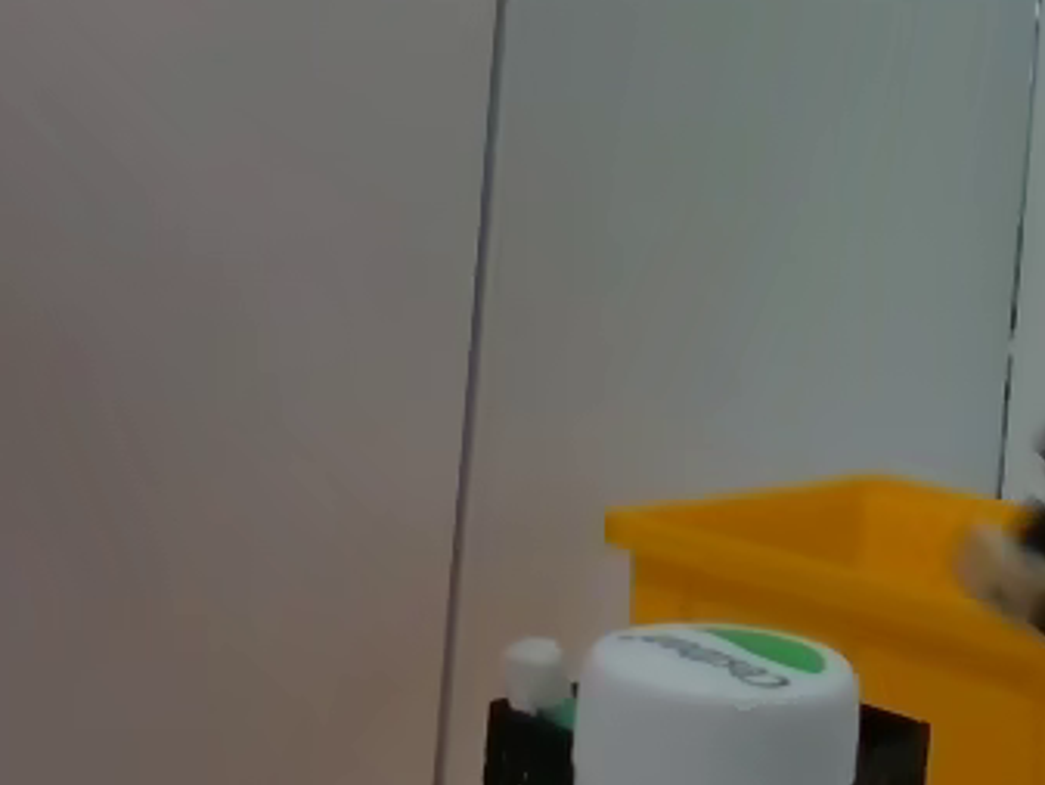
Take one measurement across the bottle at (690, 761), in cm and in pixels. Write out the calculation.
Real size ≈ 3.1 cm
Opposite edges: (575, 761), (854, 761)
Size in the image = 854 − 575 = 279 px
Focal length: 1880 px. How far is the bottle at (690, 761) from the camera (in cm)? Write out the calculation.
Depth = focal length × real size ÷ size in the image = 1880 × 3.1 ÷ 279 = 20.9 cm
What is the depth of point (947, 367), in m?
0.948
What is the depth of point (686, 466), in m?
0.769
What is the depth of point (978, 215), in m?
0.961
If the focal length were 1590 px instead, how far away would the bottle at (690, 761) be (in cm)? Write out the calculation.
Depth = focal length × real size ÷ size in the image = 1590 × 3.1 ÷ 279 = 17.7 cm
